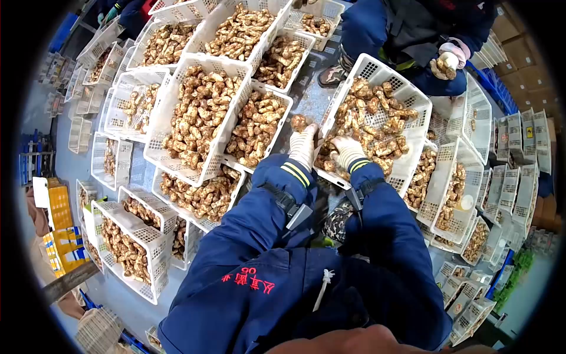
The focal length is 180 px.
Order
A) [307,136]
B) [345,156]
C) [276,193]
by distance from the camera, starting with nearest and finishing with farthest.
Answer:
[276,193]
[307,136]
[345,156]

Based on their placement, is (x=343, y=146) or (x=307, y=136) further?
(x=343, y=146)

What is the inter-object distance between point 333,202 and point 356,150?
0.434 m

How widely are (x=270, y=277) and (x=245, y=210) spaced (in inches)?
6.43

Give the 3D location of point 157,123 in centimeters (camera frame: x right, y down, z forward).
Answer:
(-59.1, -22.2, 60.0)

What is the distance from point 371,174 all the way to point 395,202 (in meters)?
0.113

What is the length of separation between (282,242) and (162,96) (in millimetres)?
743

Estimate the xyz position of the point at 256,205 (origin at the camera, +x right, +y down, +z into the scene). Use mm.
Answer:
(-73, 61, 352)

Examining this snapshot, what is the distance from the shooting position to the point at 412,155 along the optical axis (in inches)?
21.80

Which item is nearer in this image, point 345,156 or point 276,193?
point 276,193

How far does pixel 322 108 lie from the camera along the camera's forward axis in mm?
888

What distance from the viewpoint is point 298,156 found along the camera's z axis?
0.412 m

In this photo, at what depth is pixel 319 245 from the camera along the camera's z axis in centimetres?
82.7

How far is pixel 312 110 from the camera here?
0.887 m

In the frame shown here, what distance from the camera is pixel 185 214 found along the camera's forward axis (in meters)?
0.761

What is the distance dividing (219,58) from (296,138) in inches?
19.01

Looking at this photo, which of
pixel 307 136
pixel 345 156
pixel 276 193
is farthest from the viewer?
pixel 345 156

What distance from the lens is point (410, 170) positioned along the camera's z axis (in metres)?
0.539

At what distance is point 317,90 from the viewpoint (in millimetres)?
885

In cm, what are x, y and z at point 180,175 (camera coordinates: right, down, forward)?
(-41.8, 0.1, 57.6)

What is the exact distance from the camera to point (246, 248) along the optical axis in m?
0.309

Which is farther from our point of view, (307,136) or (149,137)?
(149,137)

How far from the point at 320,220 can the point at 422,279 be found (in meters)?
0.713
